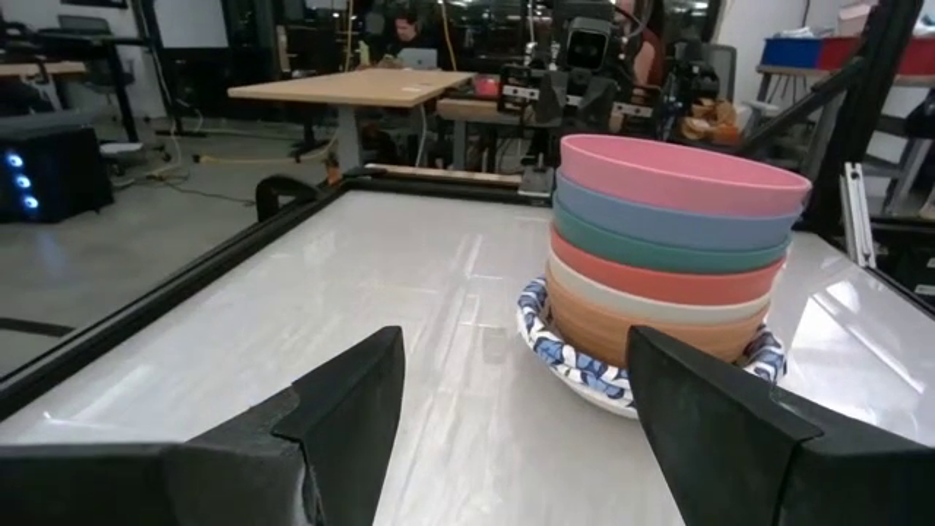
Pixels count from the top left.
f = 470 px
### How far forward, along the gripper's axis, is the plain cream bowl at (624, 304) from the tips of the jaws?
about 160 millimeters

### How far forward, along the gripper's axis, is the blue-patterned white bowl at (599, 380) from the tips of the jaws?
about 151 millimeters

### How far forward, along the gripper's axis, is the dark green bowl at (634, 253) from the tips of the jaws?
about 159 millimeters

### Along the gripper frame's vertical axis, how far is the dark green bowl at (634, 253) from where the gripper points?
down 29 millimeters

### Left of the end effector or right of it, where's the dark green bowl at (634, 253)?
right

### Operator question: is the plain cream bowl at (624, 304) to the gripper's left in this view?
no

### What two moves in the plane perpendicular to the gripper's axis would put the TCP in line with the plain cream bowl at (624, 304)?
right 80 millimeters / down 61 millimeters

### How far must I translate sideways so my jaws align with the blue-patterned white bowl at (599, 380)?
right 67 millimeters

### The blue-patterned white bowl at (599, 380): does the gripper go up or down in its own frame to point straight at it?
down

